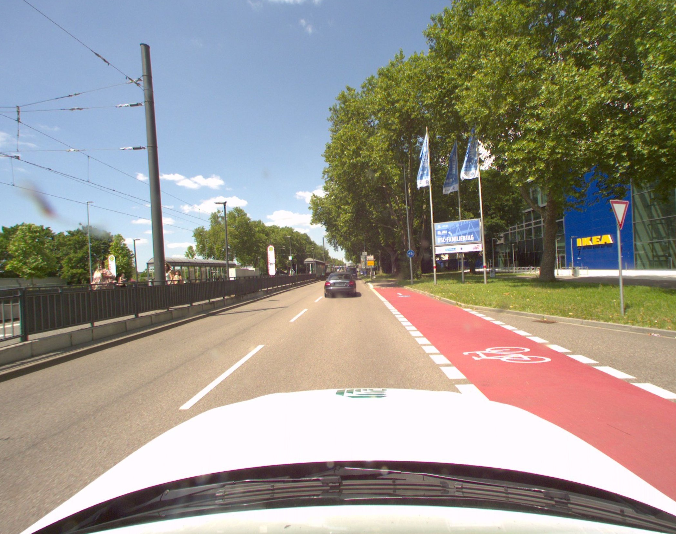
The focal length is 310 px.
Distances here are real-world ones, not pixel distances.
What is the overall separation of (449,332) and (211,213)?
260ft

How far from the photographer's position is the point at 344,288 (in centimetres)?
1688

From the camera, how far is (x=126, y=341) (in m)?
7.52

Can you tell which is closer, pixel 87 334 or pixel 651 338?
pixel 651 338

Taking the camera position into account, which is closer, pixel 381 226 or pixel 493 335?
pixel 493 335

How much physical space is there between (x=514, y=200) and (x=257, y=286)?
39256mm

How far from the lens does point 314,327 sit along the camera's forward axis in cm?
850

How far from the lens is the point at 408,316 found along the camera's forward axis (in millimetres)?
9723

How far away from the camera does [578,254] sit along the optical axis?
135 ft

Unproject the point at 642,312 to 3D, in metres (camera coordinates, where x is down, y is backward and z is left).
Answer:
(1.17, -7.76, -8.03)

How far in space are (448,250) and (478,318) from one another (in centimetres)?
1288

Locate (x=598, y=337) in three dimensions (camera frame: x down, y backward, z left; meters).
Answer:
(1.43, -6.10, -5.34)

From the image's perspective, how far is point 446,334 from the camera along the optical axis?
714 centimetres

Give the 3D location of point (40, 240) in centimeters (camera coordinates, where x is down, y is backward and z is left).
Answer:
(-304, -3836, 3400)

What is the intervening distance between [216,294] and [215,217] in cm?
6993

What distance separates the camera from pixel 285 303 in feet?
49.9

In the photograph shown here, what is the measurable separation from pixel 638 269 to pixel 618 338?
37.4m

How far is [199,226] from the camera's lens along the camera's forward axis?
3130 inches

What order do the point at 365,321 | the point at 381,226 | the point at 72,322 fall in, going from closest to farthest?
the point at 72,322
the point at 365,321
the point at 381,226

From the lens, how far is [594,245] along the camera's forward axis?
3805 cm

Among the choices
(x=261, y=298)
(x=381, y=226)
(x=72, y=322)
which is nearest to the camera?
(x=72, y=322)

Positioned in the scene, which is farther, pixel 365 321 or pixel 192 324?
pixel 192 324

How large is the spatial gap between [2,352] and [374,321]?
292 inches
